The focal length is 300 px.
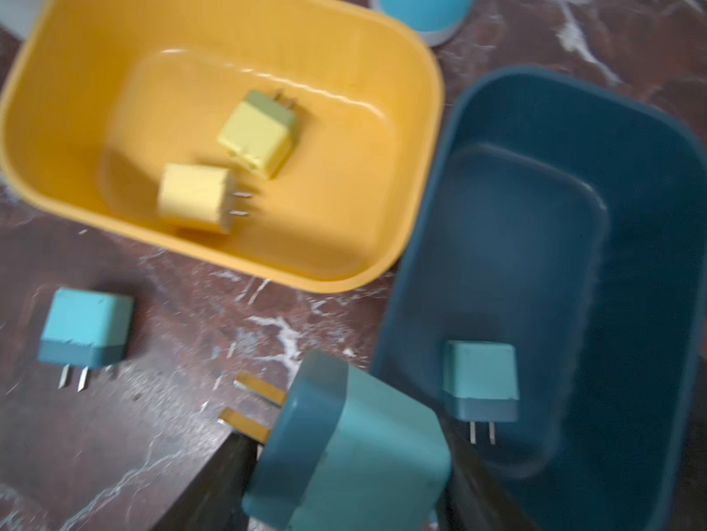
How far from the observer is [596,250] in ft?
0.78

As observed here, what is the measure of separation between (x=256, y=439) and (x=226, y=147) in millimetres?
185

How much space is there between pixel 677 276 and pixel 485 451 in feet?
0.51

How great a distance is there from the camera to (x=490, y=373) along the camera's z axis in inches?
7.72

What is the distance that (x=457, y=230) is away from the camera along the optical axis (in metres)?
0.23

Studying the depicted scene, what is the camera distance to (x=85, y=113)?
20.3 cm

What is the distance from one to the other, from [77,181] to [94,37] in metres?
0.09

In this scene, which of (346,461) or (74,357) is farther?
(74,357)

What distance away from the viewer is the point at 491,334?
225mm

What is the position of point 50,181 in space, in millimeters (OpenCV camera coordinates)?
(-189, -49, 176)

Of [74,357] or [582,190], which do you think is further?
[582,190]

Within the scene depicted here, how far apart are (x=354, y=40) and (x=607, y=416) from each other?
0.28 meters

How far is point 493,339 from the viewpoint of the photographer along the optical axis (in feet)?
0.74

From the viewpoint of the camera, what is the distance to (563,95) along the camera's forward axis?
0.630 ft

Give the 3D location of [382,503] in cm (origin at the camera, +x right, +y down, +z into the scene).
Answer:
(0.7, 5.8, 7.7)

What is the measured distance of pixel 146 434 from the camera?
204mm

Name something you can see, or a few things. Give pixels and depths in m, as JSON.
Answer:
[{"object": "teal blue plug", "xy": [366, 465], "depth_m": 0.075}, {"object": "dark blue box", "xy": [642, 258], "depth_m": 0.209}]

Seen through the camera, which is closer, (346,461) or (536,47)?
(346,461)
